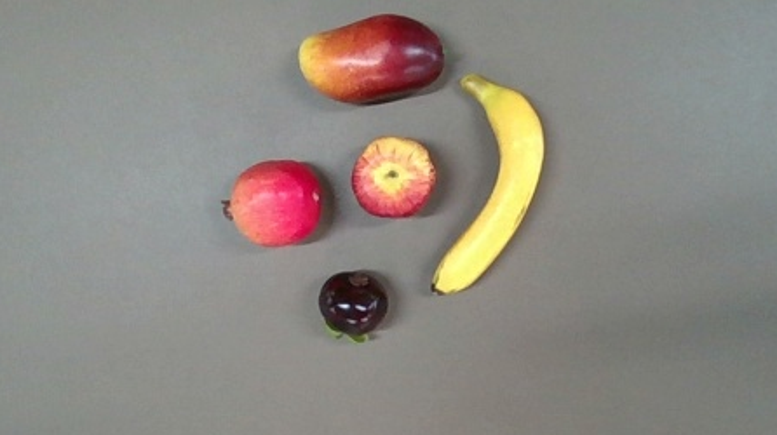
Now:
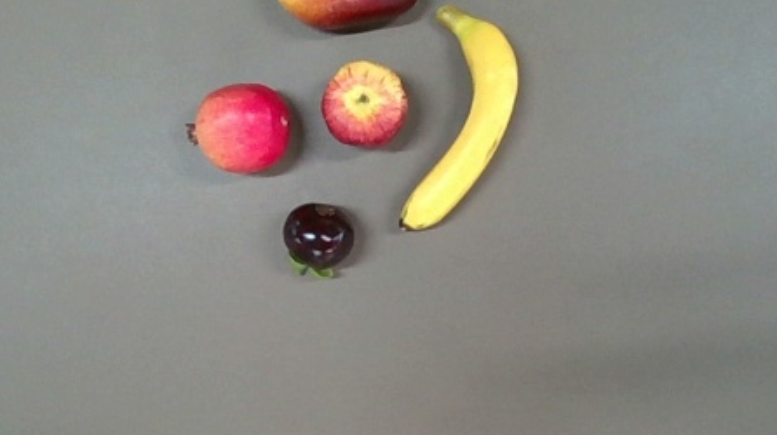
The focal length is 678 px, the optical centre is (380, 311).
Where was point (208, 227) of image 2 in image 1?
[245, 294]
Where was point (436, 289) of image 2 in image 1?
[469, 348]
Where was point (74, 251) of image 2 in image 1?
[118, 321]
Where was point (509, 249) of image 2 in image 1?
[541, 307]
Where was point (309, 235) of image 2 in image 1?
[344, 305]
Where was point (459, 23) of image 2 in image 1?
[483, 92]
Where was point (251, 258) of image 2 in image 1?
[288, 323]
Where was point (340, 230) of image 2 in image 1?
[374, 298]
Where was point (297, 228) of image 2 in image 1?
[331, 298]
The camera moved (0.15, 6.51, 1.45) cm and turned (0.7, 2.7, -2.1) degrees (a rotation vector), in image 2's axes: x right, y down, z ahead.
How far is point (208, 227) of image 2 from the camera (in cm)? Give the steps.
In image 1: (245, 294)
Lens distortion: small
With the camera's turn undone = (245, 294) rotated by (-0.7, -2.7, 2.1) degrees = (212, 297)
Shift in y = 297 - 227 = 70 px
Pixels from centre = 297 - 311 = -14 px
Depth = (focal length * move down - pixels from centre * move ahead) / shift = (678 * 6.51 - (-14) * 1.45) / 70 = (4413.78 - (-20.3)) / 70 = 4434.08 / 70 = 63.3 cm
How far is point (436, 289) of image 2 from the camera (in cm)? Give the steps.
In image 1: (469, 348)
Lens distortion: small
With the camera's turn undone = (469, 348) rotated by (-0.7, -2.7, 2.1) degrees = (435, 359)
Shift in y = 359 - 289 = 70 px
Pixels from centre = 359 - 311 = 48 px
Depth = (focal length * move down - pixels from centre * move ahead) / shift = (678 * 6.51 - 48 * 1.45) / 70 = (4413.78 - 69.6) / 70 = 4344.18 / 70 = 62.1 cm
